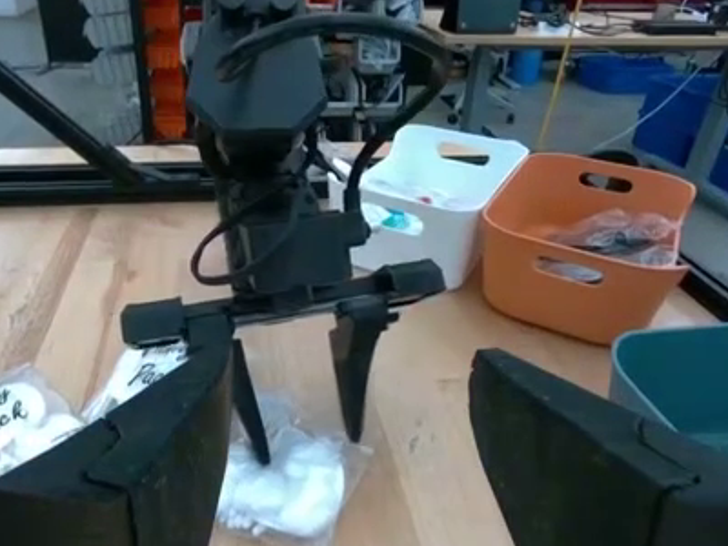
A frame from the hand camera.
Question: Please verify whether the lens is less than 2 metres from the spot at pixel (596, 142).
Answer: Nope.

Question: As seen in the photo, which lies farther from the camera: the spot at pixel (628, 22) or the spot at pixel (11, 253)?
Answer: The spot at pixel (628, 22).

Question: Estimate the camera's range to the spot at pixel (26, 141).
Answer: ~2.80 metres.

